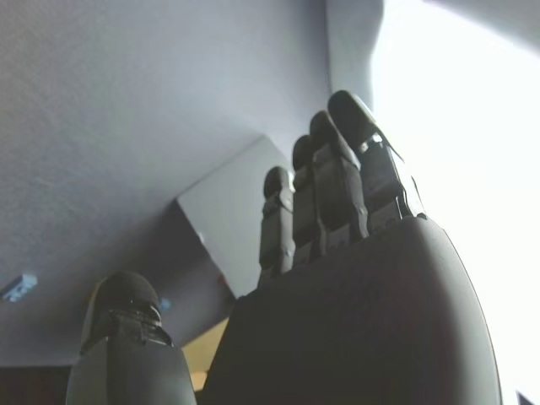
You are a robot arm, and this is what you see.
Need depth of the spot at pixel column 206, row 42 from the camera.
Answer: Approx. 9.7 inches.
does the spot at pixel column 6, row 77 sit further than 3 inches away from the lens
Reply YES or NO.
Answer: YES.
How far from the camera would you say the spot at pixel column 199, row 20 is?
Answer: Approx. 9.1 inches.
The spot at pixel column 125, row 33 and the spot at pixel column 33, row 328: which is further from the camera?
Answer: The spot at pixel column 33, row 328.
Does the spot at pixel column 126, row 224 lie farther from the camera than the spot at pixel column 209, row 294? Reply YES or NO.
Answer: NO.
